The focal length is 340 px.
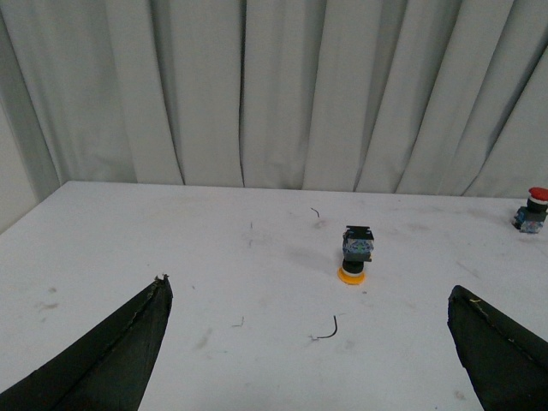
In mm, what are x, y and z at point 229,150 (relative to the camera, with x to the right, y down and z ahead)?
(-84, -115, 650)

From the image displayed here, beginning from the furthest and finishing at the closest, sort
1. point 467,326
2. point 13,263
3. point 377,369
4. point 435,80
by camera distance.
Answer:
point 435,80 > point 13,263 > point 377,369 > point 467,326

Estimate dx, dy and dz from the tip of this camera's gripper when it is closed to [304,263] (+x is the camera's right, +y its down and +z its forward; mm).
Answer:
(36, 58, 410)

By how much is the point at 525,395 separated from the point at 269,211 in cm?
56.7

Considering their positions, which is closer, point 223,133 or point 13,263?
point 13,263

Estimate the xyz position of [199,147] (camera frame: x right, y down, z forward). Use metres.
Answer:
(-0.141, -0.119, 0.646)

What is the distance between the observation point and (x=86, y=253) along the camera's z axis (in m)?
0.515

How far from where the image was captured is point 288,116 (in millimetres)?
608

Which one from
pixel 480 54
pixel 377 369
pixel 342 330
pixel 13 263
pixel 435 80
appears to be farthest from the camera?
pixel 435 80

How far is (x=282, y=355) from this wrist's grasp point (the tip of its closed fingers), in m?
0.306

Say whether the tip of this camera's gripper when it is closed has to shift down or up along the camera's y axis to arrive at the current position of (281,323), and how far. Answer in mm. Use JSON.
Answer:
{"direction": "down", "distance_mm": 115}

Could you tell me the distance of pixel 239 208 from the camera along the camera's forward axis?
0.640 m

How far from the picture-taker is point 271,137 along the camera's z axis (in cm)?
63.4

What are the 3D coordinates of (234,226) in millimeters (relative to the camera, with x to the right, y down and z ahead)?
(-69, 27, 587)

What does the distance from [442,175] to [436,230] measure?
13.1 centimetres

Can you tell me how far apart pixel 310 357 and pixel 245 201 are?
35.1 centimetres

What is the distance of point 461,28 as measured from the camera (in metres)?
0.506

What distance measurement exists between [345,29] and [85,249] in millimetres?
521

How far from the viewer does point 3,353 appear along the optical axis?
1.205ft

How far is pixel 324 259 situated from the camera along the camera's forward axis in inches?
20.54

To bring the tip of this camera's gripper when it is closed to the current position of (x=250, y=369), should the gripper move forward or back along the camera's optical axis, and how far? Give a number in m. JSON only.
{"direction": "forward", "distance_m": 0.257}

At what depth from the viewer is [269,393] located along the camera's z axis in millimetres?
337

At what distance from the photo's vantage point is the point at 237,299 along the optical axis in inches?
17.53

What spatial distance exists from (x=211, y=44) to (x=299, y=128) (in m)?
0.203

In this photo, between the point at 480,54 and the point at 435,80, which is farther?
the point at 435,80

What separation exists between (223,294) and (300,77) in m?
0.368

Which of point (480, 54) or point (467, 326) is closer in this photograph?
point (467, 326)
